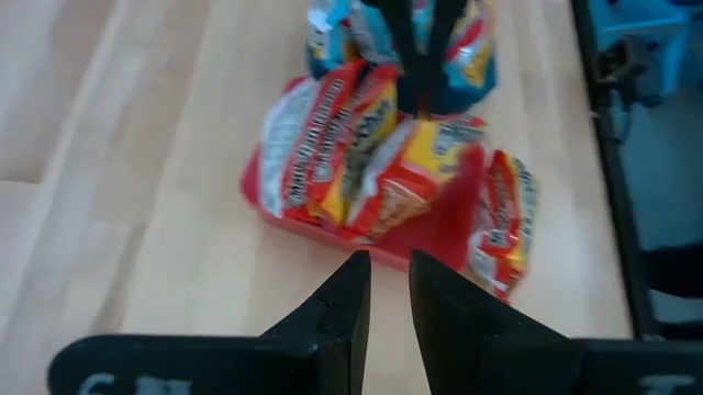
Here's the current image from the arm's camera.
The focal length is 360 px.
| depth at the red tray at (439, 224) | 33.4 centimetres. |
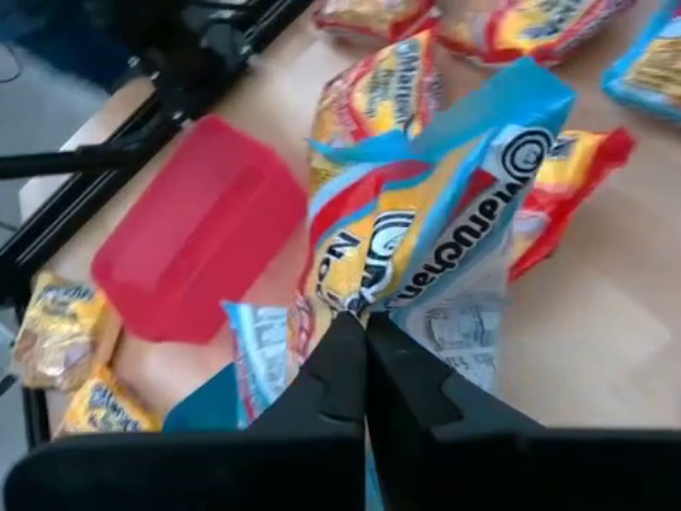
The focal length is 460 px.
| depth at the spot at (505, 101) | 10.3 centimetres. |
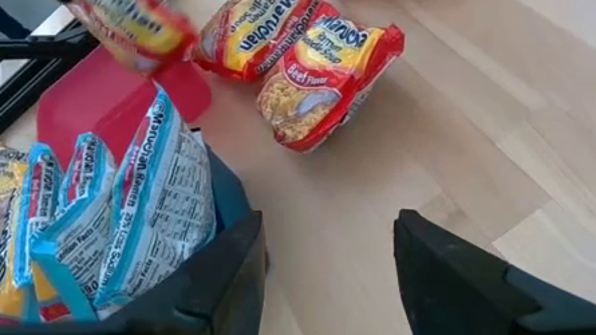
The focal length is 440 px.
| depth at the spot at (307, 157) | 37.3 centimetres. |
